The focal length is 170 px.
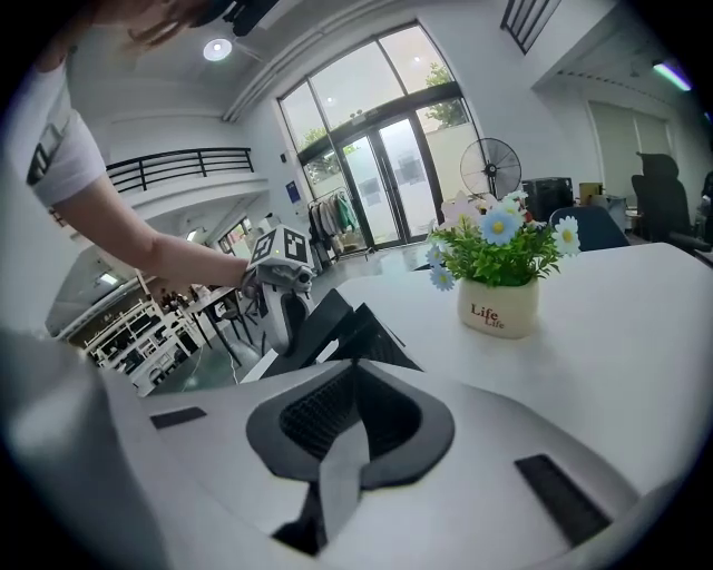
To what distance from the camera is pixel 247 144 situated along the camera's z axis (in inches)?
125.17

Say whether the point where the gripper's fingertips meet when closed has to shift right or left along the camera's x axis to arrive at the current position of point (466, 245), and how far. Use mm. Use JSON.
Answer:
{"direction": "right", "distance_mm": 148}

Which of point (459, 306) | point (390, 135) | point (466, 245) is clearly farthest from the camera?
point (390, 135)

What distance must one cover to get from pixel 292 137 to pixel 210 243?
13.058ft

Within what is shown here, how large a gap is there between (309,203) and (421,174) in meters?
2.33

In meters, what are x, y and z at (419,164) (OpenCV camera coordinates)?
(1.114, -2.059, 2.547)

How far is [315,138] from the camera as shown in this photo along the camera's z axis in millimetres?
2923

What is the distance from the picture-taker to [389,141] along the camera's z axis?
2.53 m

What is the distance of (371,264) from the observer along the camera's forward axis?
9.904ft

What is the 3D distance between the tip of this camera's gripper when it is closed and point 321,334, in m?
0.08

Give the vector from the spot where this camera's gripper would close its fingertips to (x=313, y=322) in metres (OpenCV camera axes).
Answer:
(-0.043, -0.004, 0.084)

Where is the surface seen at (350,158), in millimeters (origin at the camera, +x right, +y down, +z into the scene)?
(-122, -2434, 2949)

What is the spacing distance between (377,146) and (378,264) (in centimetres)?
222.7

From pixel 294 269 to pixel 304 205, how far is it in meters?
3.68

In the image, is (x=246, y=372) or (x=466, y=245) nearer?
(x=466, y=245)

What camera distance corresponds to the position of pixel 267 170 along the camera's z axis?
3350 millimetres

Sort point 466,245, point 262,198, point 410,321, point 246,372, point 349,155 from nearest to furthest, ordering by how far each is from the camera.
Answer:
point 466,245
point 410,321
point 246,372
point 349,155
point 262,198

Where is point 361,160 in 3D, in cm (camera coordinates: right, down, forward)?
(9.8, -233.5, 289.9)

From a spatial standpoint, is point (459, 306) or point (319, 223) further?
point (319, 223)

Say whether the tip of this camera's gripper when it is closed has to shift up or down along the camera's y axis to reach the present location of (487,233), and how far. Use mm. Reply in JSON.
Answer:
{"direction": "up", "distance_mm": 99}

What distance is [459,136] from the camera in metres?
2.04

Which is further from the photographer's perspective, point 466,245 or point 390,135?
point 390,135

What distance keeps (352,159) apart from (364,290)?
345.3 cm

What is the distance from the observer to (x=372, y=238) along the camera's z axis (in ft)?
11.81

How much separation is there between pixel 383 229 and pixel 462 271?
3390mm

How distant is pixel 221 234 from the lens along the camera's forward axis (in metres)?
4.30

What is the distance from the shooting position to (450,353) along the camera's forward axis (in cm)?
21.2
